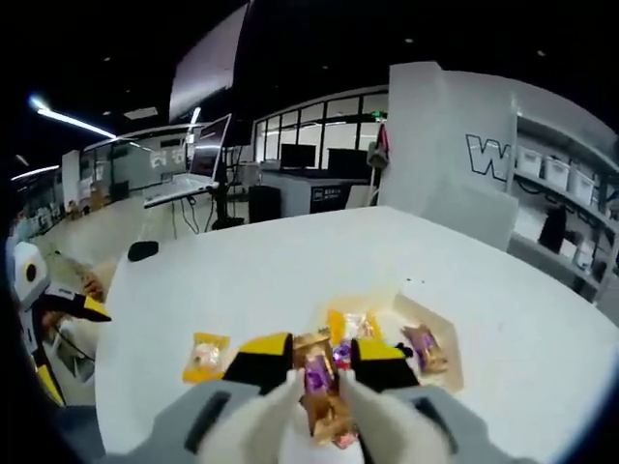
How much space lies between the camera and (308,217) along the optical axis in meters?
0.743

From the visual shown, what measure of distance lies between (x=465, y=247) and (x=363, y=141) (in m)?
3.260

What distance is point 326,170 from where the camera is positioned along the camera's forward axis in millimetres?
3088

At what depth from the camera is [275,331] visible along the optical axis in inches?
10.13

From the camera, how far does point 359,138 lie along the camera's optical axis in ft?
10.844

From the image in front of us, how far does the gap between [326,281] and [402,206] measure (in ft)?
7.534

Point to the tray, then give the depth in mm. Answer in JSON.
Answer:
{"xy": [445, 338], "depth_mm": 225}

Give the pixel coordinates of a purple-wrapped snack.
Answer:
(318,375)

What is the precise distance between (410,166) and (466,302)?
225.0 centimetres

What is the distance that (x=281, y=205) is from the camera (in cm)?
249.1

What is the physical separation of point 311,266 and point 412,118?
246.5 centimetres

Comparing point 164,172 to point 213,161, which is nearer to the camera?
point 213,161

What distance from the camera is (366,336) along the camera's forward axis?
0.240 metres

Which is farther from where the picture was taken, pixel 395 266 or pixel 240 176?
pixel 240 176

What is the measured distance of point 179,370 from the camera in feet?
0.540

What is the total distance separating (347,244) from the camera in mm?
552

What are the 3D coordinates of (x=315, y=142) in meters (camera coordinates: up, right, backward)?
(2.230, -0.079, -4.090)

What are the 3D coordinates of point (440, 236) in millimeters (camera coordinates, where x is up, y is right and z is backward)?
(28, 474, -695)

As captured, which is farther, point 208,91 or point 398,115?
point 398,115
